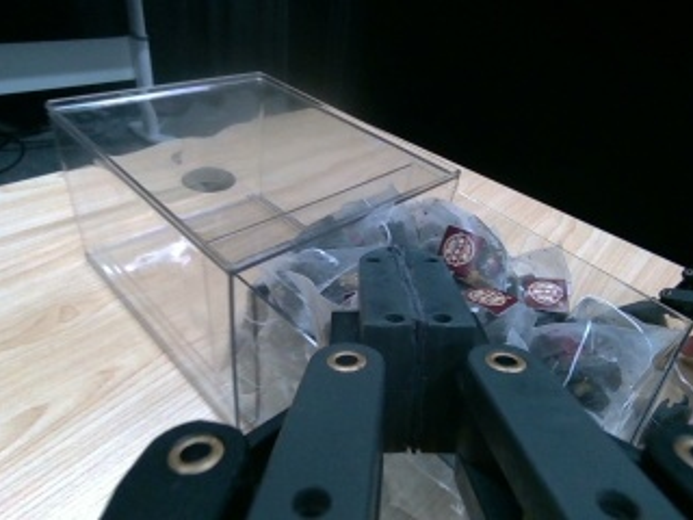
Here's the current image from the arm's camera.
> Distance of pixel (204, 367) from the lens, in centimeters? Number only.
23.9
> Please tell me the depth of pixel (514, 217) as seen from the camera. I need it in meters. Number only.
0.470
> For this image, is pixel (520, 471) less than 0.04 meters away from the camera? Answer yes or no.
no
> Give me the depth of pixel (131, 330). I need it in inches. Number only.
11.4
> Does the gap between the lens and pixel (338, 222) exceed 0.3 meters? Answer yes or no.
no
